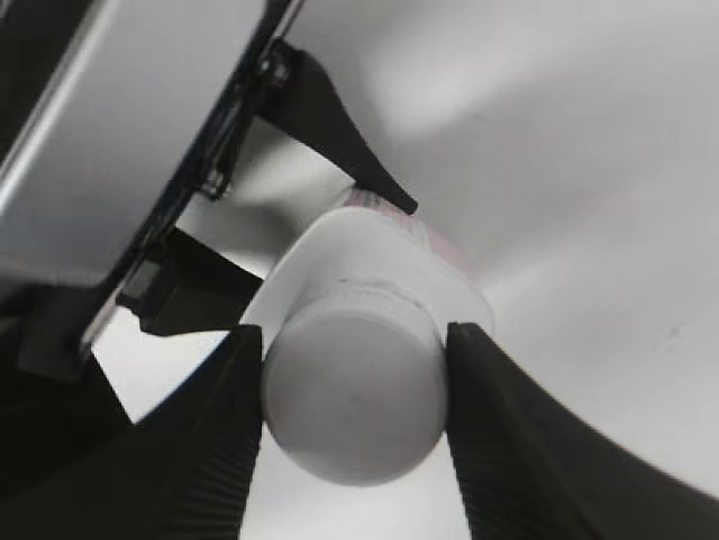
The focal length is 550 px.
Which of the point at (x=561, y=185) or the white cap at (x=354, y=399) is the shorter distance from the camera?
the white cap at (x=354, y=399)
In this picture, how far from the camera is the point at (x=116, y=365), in mm?
254 millimeters
How far apart are the white cap at (x=354, y=399) and the point at (x=573, y=212) in real space, point to point, in mm?
150 millimeters
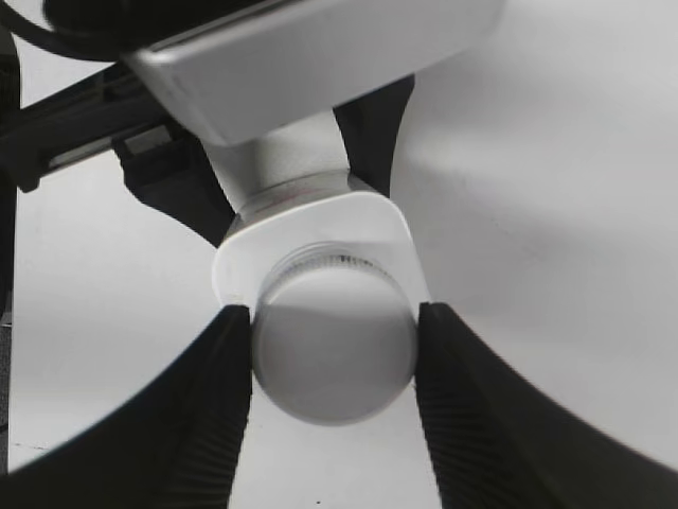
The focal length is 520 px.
Which of the point at (x=598, y=118) or the cap at (x=334, y=344) is the shorter distance from the camera?
the cap at (x=334, y=344)
In this picture, how far from the camera is the point at (x=253, y=164), in mm?
236 millimeters
How far apart are the point at (x=654, y=409) and the point at (x=542, y=368) in real space, point to point, in mm?
63 millimeters
